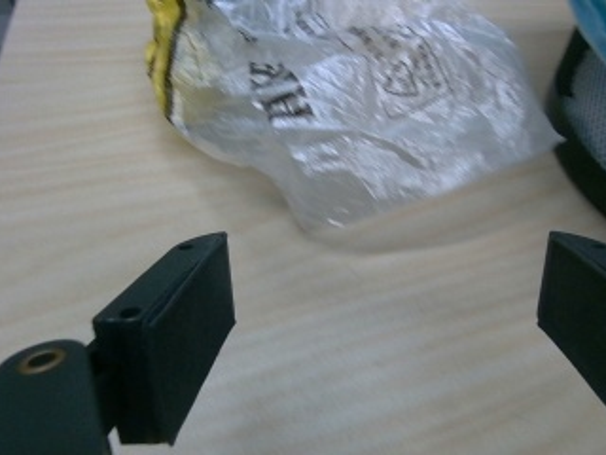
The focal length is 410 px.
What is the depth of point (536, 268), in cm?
17.2
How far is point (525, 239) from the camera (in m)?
0.180
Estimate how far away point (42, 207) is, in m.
0.170
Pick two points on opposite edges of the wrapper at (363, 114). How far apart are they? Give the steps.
Real size ≈ 16.6 cm
Edge pixels: (171, 114), (542, 114)
Size in pixels = 542 − 171 = 371 px
